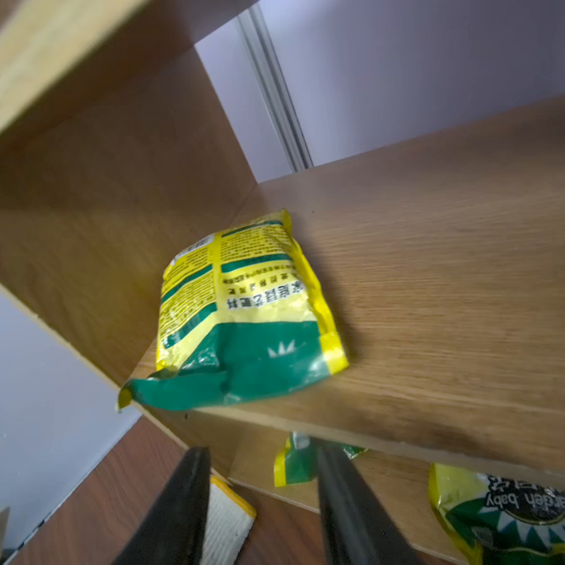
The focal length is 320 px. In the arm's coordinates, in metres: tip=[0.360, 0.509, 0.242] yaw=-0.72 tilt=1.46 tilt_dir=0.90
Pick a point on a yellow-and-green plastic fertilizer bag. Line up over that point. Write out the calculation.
Yellow-and-green plastic fertilizer bag: pixel (249, 342)
Going straight down, the gripper lands at: (309, 532)
Gap right in the picture ≈ -0.016 m
Gap up in the picture ≈ 0.083 m
Picture right, in the arm's axes = (cos(yaw), sin(yaw)) = (cos(-0.72), sin(-0.72)) = (0.752, -0.659)
Picture up, in the arm's axes = (-sin(yaw), cos(yaw)) = (0.659, 0.752)
Move = gap right × picture right + gap up × picture up = -0.016 × (0.752, -0.659) + 0.083 × (0.659, 0.752) = (0.043, 0.073) m
New position = tip + move = (0.360, 0.509) + (0.043, 0.073) = (0.403, 0.582) m
Distance to move = √(0.043² + 0.073²) = 0.085 m
Lined up to begin with (within 0.02 m)? 0.085 ≥ 0.02, so no
